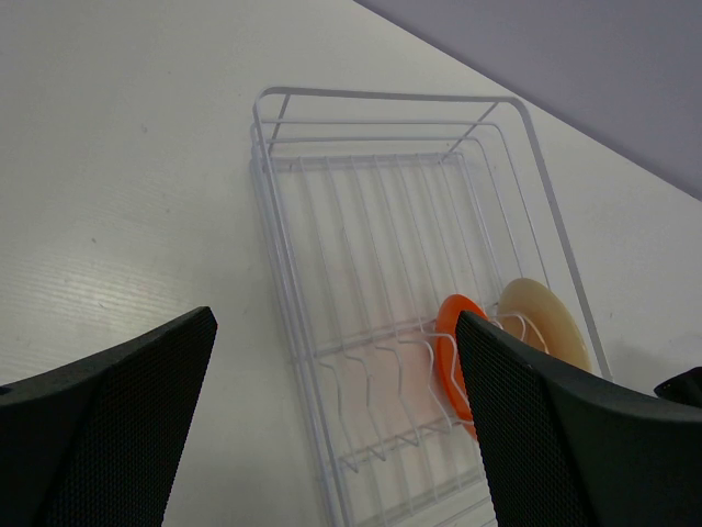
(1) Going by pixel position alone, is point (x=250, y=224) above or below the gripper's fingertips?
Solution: Above
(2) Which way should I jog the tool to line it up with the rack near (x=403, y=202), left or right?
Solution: Right
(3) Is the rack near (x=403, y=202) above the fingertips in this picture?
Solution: Yes
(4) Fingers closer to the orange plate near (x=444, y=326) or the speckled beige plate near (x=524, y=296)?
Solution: The orange plate
